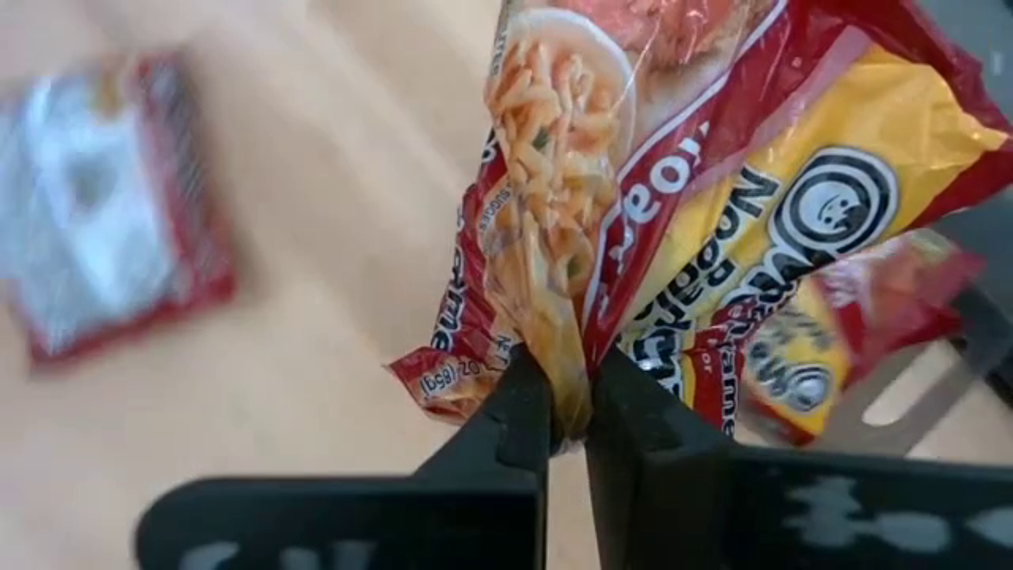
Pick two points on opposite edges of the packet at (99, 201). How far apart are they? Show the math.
Physical size ≈ 14.1 cm
Edges: (69, 73), (131, 333)
Size in pixels = sqrt((131 - 69)^2 + (333 - 73)^2) = 267 px
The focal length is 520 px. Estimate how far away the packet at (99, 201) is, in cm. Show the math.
Distance from the camera = focal length * physical size / size in pixels = 520 * 14.1 / 267 = 27.5 cm
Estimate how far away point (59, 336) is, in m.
0.26
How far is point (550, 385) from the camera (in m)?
0.09
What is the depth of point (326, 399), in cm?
27.3
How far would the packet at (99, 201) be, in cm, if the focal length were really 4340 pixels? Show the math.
Distance from the camera = focal length * physical size / size in pixels = 4340 * 14.1 / 267 = 229.2 cm
